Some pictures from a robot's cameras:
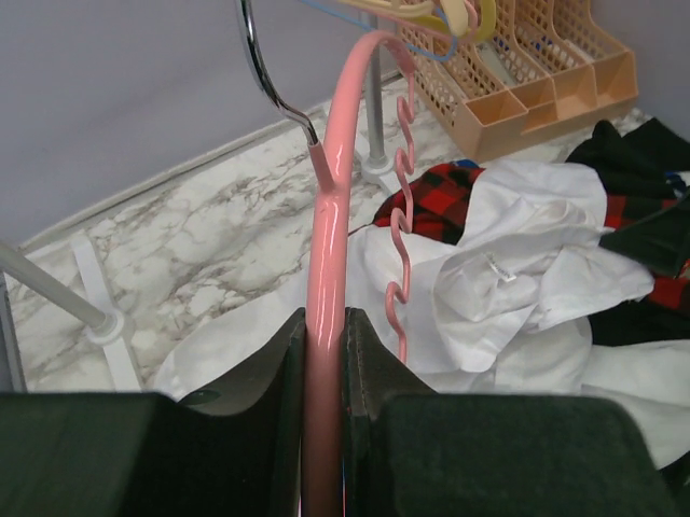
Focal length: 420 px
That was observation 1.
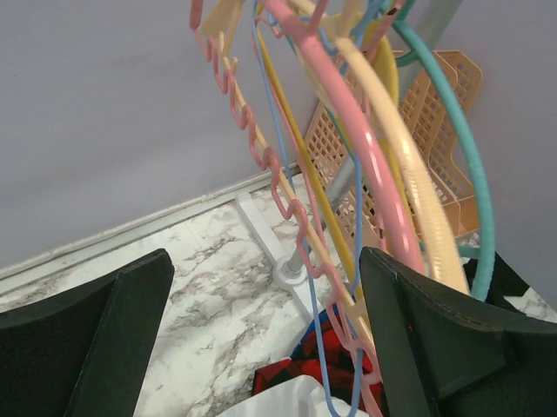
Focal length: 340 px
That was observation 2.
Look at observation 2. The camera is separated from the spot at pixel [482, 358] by 6.0 centimeters.
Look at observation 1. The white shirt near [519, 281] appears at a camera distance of 41.5 centimeters.
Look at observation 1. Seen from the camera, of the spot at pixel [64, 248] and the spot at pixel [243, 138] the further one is the spot at pixel [243, 138].
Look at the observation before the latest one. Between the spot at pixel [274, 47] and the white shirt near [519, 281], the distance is 57.2 centimeters.
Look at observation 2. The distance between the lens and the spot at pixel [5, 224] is 45.7 centimeters.
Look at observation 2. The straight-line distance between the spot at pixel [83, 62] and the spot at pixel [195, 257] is 34.3 centimeters.
